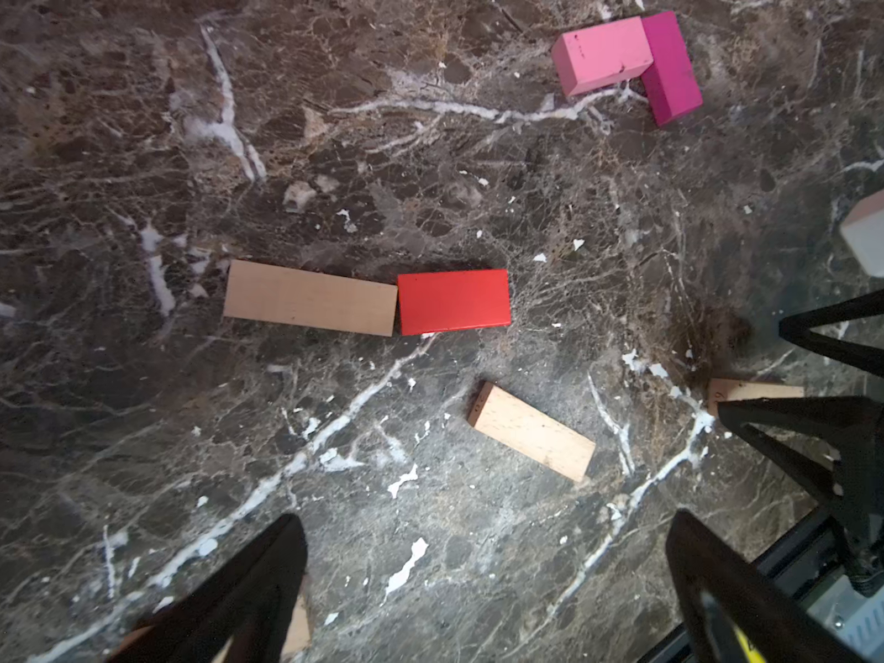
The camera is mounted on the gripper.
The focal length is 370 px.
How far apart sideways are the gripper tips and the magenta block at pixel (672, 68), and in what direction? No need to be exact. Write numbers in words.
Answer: Thirteen centimetres right
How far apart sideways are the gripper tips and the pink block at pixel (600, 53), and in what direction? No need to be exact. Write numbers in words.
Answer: Seven centimetres right
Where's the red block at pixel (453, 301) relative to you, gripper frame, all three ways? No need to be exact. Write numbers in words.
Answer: One centimetre left / one centimetre up / twelve centimetres forward
